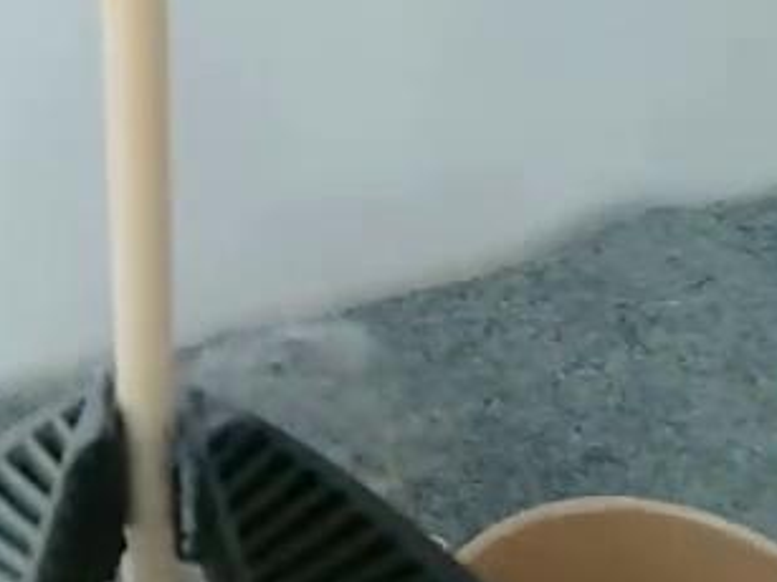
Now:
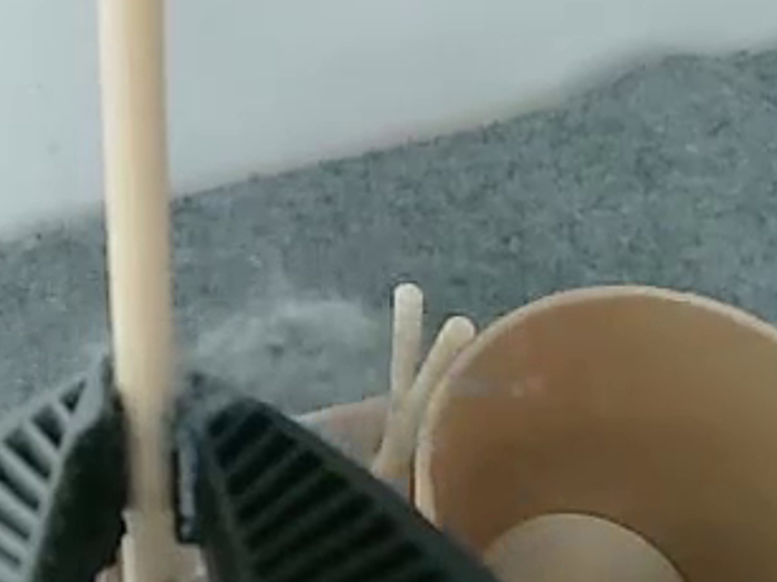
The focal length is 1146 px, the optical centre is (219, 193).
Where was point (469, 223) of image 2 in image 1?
[449, 384]
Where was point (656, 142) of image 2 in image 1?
[638, 298]
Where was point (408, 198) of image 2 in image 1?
[385, 358]
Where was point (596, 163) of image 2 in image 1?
[578, 319]
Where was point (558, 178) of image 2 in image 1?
[539, 335]
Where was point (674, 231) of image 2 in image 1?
[662, 391]
